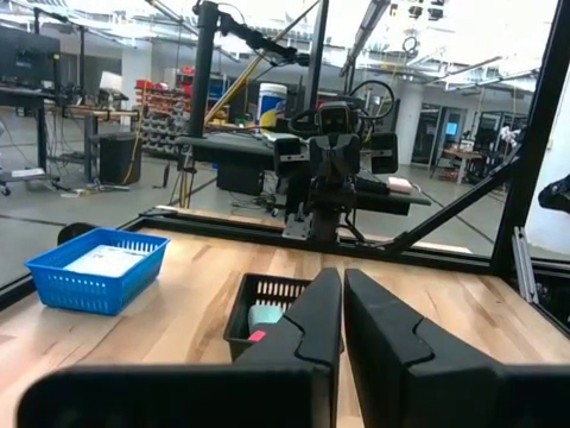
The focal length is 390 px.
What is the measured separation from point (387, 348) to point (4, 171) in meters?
3.75

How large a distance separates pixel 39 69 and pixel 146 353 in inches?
147.68

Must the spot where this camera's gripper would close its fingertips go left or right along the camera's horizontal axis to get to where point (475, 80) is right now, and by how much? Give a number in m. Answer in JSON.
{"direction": "right", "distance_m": 1.910}

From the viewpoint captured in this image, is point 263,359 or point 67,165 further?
point 67,165

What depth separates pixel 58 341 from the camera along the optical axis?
46.6cm

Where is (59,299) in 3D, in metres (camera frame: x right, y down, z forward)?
(-0.299, 0.113, 0.526)

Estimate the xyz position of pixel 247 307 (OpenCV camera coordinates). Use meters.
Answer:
(-0.050, 0.127, 0.526)

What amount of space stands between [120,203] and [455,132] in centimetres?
324.8

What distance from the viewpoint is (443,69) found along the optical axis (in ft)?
12.38

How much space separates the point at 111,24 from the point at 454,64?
3.39m

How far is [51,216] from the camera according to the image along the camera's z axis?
8.205 feet

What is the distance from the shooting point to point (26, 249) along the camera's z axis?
2059 millimetres

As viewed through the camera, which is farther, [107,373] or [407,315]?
[407,315]

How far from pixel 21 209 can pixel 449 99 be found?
380.4cm

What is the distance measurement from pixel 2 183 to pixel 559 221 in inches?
174.26

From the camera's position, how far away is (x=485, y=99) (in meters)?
3.79

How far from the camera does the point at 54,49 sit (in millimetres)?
3425

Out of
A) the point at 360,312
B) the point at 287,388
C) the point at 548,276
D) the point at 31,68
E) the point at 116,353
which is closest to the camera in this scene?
the point at 287,388

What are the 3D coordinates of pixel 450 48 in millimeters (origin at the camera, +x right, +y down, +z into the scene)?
(1638, -1637, 3698)

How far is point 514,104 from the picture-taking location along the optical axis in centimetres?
375.3

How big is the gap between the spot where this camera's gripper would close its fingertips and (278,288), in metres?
0.46

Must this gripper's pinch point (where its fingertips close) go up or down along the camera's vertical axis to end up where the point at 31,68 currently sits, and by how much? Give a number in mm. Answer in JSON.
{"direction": "up", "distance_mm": 1239}

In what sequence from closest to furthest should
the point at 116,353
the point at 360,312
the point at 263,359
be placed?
the point at 263,359, the point at 360,312, the point at 116,353

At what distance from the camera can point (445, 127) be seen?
153.70 inches

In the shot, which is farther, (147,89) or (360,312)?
(147,89)

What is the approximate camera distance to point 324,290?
0.09 meters

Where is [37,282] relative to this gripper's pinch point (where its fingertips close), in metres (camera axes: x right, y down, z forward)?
(-0.341, 0.070, 0.412)
